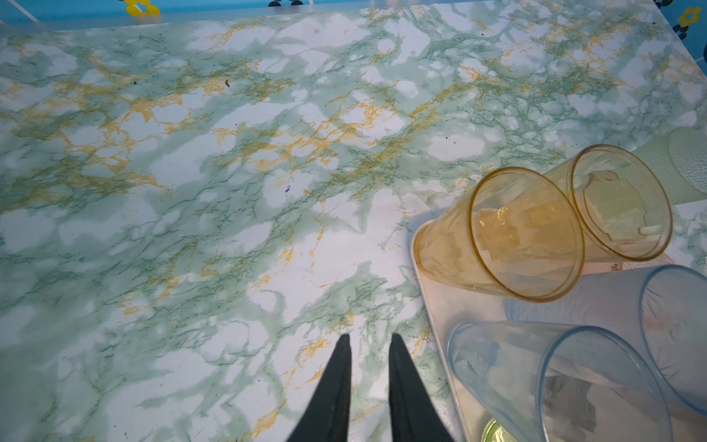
pointing at the tall amber tumbler near <615, 192>: required horizontal and vertical move Answer: Correction is 21.1 cm to the right and 0.1 cm up.
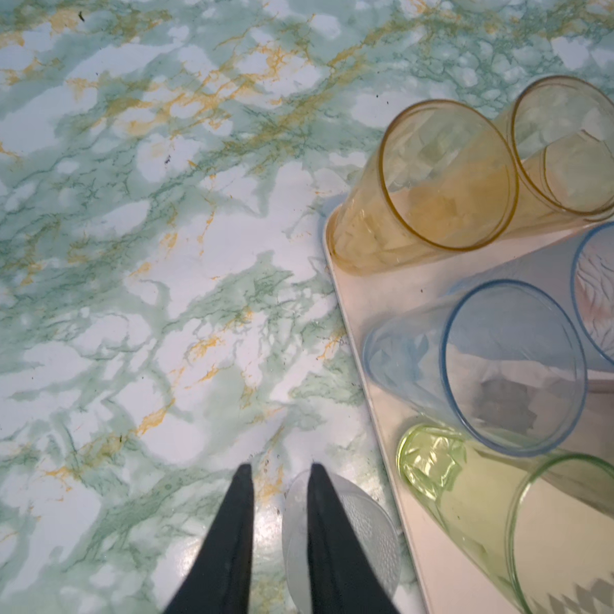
pointing at the tall amber tumbler near <562, 126>: required horizontal and vertical move Answer: Correction is 19.5 cm to the right and 7.2 cm up.
